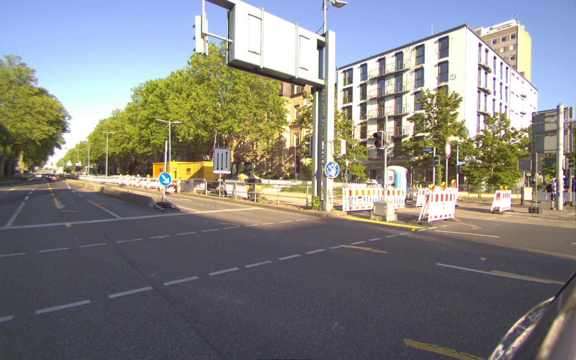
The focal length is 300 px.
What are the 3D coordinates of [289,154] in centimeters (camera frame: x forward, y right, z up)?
(4920, 98, 345)

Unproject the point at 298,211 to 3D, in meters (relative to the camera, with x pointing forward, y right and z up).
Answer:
(12.28, 0.58, -1.41)

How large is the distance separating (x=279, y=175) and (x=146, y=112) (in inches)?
1075

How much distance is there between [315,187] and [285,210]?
1631mm

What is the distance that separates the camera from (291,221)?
967 cm

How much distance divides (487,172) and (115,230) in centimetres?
3473

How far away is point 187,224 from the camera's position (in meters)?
8.96

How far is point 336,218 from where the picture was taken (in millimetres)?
10411

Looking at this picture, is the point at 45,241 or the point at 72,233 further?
the point at 72,233

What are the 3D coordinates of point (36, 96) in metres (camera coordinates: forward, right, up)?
(53.02, -44.05, 13.74)

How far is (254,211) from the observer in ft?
39.9

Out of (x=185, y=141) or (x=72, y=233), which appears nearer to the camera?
(x=72, y=233)

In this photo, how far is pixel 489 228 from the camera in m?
8.91

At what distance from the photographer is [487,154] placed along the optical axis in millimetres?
31169

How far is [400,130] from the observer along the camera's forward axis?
4185 centimetres

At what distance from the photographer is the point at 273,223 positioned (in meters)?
9.25

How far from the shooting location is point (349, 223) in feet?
31.0

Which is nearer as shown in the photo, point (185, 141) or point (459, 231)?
point (459, 231)

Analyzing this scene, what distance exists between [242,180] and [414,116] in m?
29.1

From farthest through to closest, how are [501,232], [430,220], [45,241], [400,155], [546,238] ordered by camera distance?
[400,155] → [430,220] → [501,232] → [546,238] → [45,241]

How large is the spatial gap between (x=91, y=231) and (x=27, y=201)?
12359mm

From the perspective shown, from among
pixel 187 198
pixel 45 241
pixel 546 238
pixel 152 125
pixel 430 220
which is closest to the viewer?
pixel 45 241

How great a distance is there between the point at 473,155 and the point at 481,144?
12.9 feet
